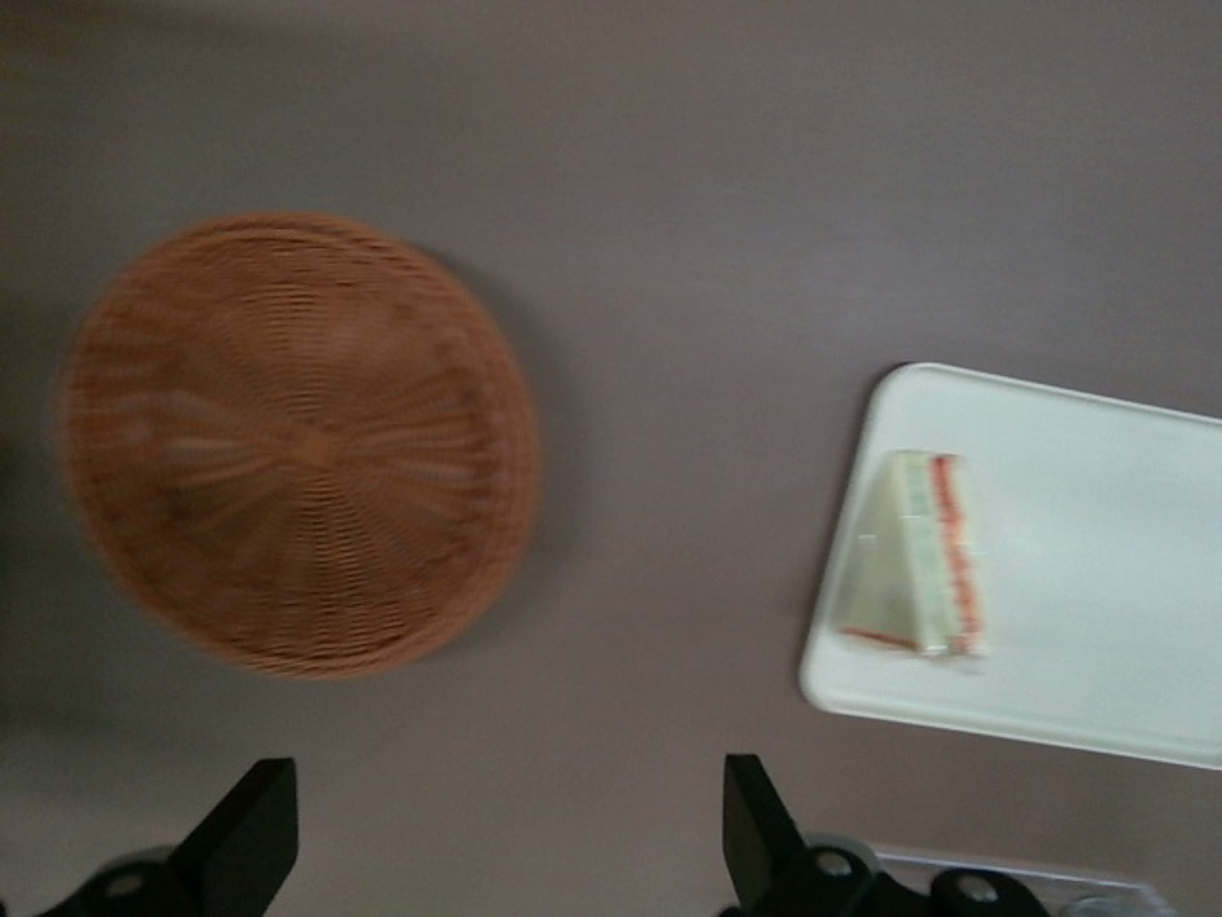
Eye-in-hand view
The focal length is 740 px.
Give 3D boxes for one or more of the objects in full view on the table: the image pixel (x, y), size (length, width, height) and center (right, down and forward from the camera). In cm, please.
- round wicker basket: [300, 444]; [28.4, 28.2, 4.7]; [-19.4, -0.4, 47.9] cm

